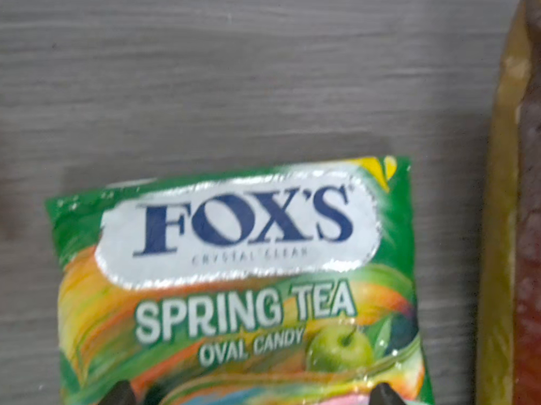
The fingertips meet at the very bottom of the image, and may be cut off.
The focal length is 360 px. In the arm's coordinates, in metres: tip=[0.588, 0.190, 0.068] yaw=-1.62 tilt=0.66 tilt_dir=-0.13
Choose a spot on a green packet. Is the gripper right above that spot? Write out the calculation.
Green packet: pixel (239, 291)
Where the gripper would land: (259, 388)
Offset right in the picture ≈ -0.006 m
Offset up in the picture ≈ 0.025 m
Picture right, in the arm's axes = (cos(yaw), sin(yaw)) = (cos(-1.62), sin(-1.62)) = (-0.049, -0.999)
Picture up, in the arm's axes = (-sin(yaw), cos(yaw)) = (0.999, -0.049)
Move = offset right · picture right + offset up · picture up = -0.006 · (-0.049, -0.999) + 0.025 · (0.999, -0.049) = (0.025, 0.005) m
New position = tip + move = (0.588, 0.190) + (0.025, 0.005) = (0.613, 0.195) m
Distance to move = √(0.025² + 0.005²) = 0.025 m
Lined up (within 0.02 m)? 0.025 ≥ 0.02, so no
